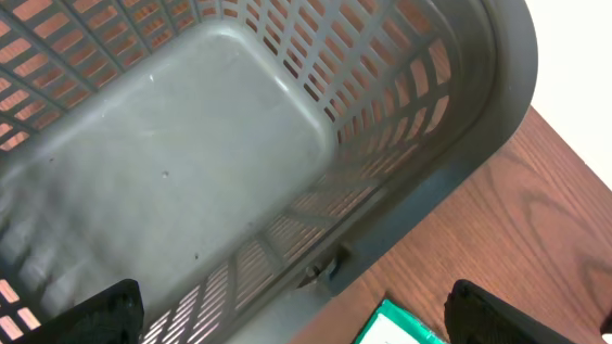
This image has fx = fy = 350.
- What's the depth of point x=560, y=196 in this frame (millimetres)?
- Approx. 482 millimetres.
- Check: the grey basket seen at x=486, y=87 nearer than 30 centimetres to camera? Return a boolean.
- True
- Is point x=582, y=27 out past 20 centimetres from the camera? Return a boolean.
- True
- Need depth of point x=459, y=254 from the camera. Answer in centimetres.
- Approx. 45.0 centimetres.
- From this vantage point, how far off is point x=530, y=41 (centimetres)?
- Approx. 20.0 centimetres.
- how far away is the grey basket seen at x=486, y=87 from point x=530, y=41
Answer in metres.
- Approx. 0.036 metres.
